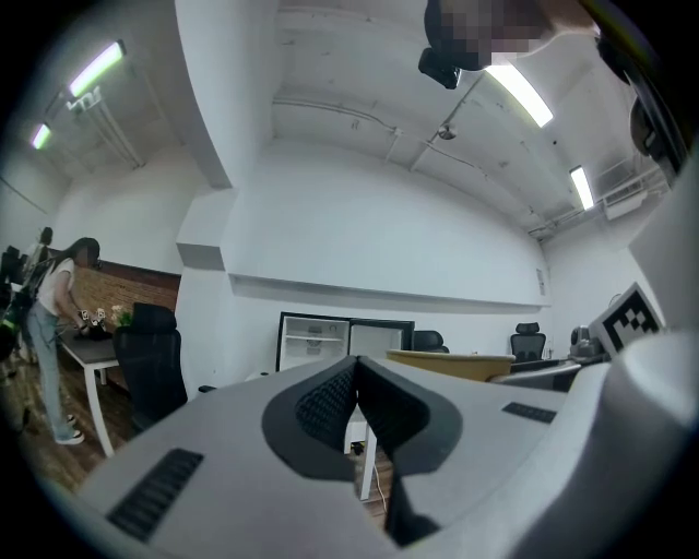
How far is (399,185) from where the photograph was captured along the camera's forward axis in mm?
1706

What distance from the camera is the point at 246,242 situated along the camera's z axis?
1.148 metres

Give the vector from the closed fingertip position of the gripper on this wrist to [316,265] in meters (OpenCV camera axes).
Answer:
(-0.280, -0.147, 1.148)

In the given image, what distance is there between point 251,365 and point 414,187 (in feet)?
8.062

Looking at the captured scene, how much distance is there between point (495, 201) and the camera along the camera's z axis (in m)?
2.093

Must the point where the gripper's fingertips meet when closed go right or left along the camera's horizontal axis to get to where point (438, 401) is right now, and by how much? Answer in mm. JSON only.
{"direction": "right", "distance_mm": 27}

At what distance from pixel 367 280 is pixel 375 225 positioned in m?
0.535

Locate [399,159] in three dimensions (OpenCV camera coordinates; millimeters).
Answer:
(583, -1440, 1716)

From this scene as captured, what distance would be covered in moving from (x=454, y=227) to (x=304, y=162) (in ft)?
6.201

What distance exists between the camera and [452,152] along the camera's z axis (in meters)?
1.468

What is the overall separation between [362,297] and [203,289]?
4.167 ft

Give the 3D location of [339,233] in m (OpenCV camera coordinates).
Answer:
(-0.104, -0.382, 1.371)

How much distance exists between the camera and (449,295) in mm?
1546

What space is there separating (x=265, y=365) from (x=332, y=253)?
1.045 meters

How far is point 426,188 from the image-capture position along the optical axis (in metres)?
1.831

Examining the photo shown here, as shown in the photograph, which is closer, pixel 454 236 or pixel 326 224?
pixel 326 224

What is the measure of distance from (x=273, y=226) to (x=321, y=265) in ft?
1.689

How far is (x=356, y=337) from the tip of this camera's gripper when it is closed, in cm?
78.2

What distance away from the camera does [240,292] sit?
1.196m

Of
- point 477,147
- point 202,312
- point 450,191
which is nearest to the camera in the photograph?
point 202,312

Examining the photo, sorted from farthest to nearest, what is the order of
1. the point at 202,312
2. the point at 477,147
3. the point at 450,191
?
the point at 450,191
the point at 477,147
the point at 202,312

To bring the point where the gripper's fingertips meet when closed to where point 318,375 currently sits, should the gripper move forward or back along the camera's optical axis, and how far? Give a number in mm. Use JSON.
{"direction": "back", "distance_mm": 31}

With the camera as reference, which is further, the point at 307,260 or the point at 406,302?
the point at 406,302

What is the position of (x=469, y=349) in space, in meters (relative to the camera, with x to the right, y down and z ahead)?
(1.419, 0.871, 1.648)

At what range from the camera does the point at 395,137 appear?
4.453 feet

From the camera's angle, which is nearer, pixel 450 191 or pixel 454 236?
pixel 454 236

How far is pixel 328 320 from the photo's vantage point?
930 mm
